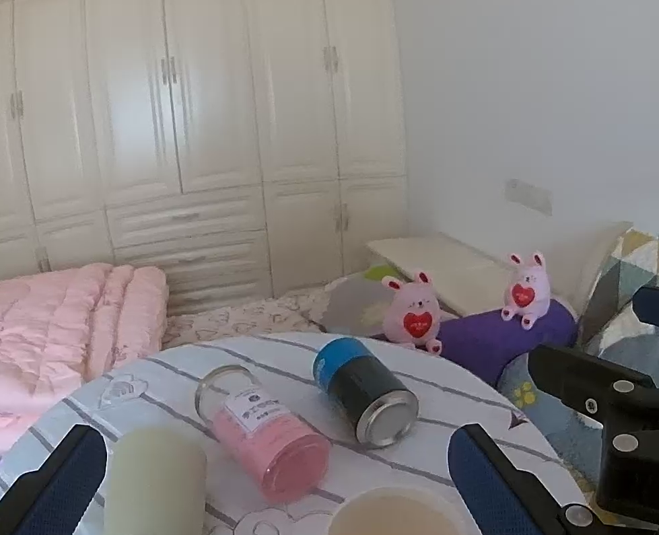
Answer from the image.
The camera is separated from the pink jar at x=264, y=438 by 287 millimeters.
The pale green cylindrical cup at x=154, y=505 is at a depth of 216 millimeters.
As the crow flies, the pink jar at x=264, y=438 to the pale green cylindrical cup at x=154, y=505 is 98 millimeters.
In the real scene, the spot at x=508, y=476 and the spot at x=522, y=310 are separated by 876 millimeters, point to point.
From the camera, the spot at x=180, y=306 is more distant than the spot at x=194, y=24 by 350 millimeters.
Along the camera's viewing axis, the spot at x=522, y=310 is 860 millimeters out.
